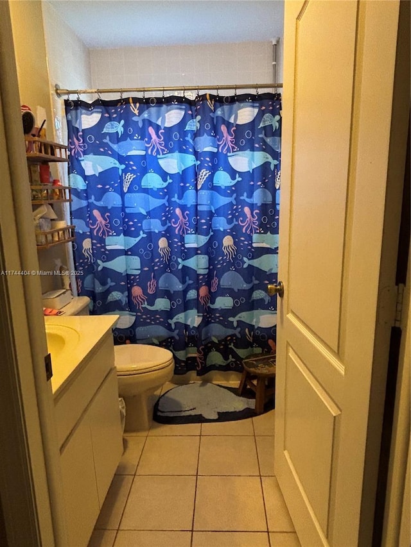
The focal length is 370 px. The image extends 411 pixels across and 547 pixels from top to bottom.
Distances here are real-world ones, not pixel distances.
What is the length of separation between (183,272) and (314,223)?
1.49 meters

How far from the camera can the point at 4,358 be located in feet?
2.55

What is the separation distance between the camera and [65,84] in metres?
2.42

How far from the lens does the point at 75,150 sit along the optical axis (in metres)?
2.38

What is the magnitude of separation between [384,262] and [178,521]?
1.46 meters

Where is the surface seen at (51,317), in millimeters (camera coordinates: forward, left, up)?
(1829, 771, -218)

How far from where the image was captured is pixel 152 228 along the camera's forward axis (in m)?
2.49

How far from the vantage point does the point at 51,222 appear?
6.86 feet

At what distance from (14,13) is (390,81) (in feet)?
6.41

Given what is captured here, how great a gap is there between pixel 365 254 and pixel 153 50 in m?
2.63

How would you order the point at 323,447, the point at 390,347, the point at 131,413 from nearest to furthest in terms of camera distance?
the point at 390,347
the point at 323,447
the point at 131,413

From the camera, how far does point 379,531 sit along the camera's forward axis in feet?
3.04

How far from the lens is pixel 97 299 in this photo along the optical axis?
8.45 ft

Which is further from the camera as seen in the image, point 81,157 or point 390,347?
point 81,157

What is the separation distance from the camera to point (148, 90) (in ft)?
7.60

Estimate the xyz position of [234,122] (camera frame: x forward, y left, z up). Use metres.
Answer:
(2.33, -0.18, 0.97)

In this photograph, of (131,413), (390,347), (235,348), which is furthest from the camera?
(235,348)

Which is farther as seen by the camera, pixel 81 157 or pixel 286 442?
pixel 81 157

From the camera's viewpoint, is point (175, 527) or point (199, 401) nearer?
point (175, 527)

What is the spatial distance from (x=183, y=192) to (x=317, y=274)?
1.49 metres

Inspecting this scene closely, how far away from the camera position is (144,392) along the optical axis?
6.97 feet

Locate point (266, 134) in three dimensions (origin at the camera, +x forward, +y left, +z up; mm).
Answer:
(2336, -391, 884)

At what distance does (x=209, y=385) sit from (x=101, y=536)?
4.15 feet
